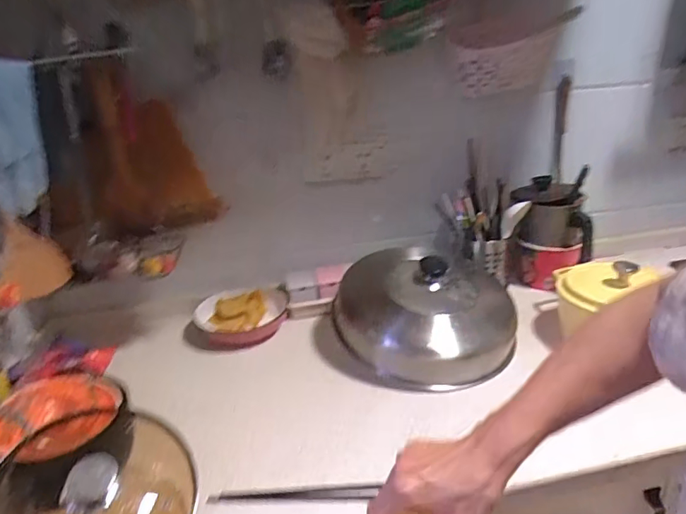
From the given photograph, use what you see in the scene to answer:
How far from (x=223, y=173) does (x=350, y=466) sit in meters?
0.739

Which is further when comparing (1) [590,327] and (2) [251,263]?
(2) [251,263]

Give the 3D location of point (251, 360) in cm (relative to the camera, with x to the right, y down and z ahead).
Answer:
(-16.9, 19.0, 91.9)

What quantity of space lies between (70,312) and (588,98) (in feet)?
4.054

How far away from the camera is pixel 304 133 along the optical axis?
96.0 centimetres

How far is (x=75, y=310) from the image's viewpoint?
1037 mm

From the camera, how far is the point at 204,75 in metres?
0.958

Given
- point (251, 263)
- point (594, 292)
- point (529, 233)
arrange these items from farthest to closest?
point (251, 263) → point (529, 233) → point (594, 292)

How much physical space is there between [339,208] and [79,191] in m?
0.527

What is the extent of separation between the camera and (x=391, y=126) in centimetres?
106.7

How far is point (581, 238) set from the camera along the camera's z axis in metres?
1.052

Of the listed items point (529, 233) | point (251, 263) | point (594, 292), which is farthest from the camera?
point (251, 263)

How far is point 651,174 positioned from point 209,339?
1104 millimetres

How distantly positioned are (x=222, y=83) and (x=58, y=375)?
586mm

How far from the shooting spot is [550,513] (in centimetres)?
70.4

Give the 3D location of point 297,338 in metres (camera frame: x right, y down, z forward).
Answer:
(-0.088, 0.158, 0.968)

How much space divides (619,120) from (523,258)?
483 mm

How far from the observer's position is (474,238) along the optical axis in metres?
1.059

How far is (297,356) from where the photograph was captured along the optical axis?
92.1cm

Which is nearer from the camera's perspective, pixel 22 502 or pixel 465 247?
pixel 22 502

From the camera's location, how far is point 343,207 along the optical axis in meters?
1.135

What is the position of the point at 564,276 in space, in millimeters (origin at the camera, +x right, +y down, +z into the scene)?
(430, 38, 967)
